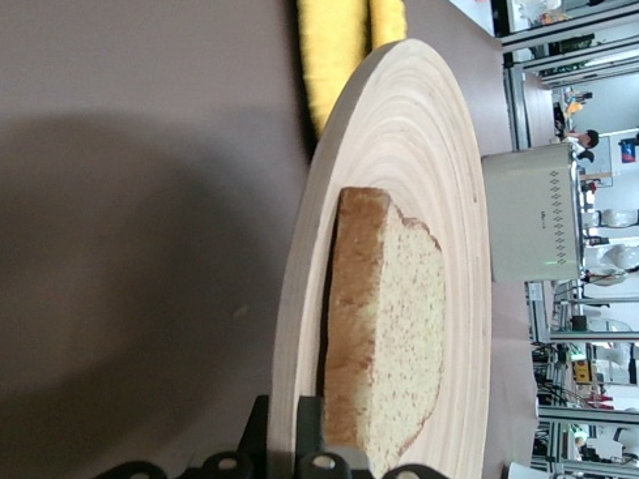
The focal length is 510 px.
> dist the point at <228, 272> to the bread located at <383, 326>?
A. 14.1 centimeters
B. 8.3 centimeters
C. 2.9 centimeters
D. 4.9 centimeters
A. 14.1 centimeters
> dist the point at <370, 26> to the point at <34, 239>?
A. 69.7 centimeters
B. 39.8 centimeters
B. 39.8 centimeters
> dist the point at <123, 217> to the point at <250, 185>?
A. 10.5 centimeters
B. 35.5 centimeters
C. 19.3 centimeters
A. 10.5 centimeters
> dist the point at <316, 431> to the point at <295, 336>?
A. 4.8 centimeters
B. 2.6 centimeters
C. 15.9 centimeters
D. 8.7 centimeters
B. 2.6 centimeters
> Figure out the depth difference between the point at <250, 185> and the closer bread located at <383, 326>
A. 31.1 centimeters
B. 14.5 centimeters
B. 14.5 centimeters
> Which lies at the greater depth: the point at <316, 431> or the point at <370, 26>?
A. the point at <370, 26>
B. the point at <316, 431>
A. the point at <370, 26>
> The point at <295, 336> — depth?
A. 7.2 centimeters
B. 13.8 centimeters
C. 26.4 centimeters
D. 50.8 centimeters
B. 13.8 centimeters
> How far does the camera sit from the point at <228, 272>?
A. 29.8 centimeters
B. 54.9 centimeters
A. 29.8 centimeters
